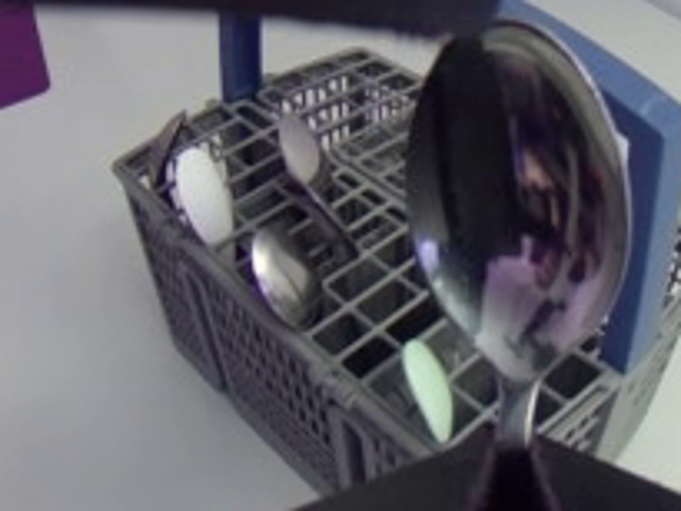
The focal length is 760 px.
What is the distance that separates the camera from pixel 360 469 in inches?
10.92

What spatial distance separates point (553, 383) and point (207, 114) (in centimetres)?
20.7

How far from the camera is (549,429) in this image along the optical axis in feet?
0.702

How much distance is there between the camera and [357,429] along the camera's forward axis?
0.823 ft

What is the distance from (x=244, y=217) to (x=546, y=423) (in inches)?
5.60

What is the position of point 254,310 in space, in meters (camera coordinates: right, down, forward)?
(-0.030, 0.019, 0.261)

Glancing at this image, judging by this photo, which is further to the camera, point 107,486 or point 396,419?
point 107,486

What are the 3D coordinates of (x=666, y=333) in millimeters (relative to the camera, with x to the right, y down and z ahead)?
(119, 29, 259)

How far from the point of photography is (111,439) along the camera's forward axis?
362 mm

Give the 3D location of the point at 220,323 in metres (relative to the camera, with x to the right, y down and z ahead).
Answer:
(-0.051, 0.028, 0.314)

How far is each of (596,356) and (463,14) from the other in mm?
179

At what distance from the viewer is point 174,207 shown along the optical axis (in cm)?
30.3

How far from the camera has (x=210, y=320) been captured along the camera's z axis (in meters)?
0.323

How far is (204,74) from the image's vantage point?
0.614 m

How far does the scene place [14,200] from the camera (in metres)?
0.508

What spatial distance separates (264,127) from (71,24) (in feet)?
1.551

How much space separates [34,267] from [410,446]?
33.0 centimetres

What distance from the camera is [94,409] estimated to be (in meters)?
0.377

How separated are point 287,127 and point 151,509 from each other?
0.187m
